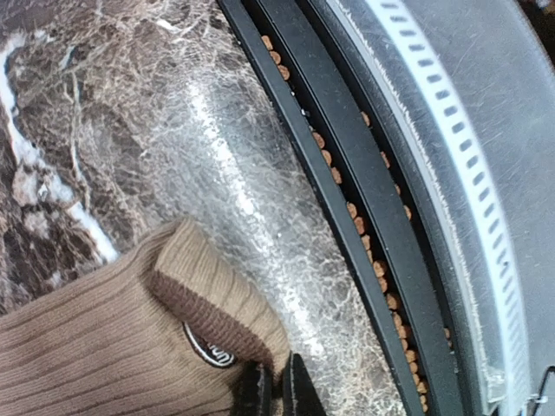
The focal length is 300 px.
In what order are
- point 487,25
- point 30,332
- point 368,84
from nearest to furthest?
point 30,332, point 368,84, point 487,25

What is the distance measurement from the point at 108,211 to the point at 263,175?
56mm

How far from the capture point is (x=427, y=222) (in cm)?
13.2

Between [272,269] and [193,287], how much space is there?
3.4 cm

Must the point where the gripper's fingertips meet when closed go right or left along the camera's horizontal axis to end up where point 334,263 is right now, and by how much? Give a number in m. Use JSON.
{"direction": "right", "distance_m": 0.022}

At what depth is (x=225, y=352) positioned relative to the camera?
8.6 centimetres

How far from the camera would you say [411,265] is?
12.5 centimetres

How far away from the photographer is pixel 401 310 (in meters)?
0.124

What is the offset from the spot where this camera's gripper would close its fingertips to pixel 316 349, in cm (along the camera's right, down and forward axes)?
(1.6, 0.0, 1.3)

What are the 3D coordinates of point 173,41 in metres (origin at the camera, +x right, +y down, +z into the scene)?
(-0.039, -0.067, 0.102)

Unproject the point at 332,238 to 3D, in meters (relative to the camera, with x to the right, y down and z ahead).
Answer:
(0.024, 0.011, 0.113)

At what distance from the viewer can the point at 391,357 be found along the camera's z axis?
0.382ft

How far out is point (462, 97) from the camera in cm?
15.6

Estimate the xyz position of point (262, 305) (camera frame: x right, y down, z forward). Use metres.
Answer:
(-0.002, 0.029, 0.086)

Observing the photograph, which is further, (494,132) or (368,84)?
(494,132)

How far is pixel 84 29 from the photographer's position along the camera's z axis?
0.295 ft

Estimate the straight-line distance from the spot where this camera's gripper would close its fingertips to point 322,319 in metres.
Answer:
0.026

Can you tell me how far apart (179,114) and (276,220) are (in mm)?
52

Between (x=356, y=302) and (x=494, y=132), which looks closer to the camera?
(x=356, y=302)

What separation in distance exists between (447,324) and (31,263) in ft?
0.619

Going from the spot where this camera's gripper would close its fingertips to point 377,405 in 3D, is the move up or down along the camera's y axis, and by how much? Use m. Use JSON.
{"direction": "down", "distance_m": 0.037}

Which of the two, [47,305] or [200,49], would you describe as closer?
[47,305]

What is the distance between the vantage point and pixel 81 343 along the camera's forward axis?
72 mm

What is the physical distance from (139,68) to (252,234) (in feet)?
0.250

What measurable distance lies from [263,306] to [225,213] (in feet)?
0.111

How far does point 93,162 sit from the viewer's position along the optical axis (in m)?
0.088

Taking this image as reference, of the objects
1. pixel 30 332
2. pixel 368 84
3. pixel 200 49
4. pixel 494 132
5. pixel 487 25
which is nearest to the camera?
pixel 30 332
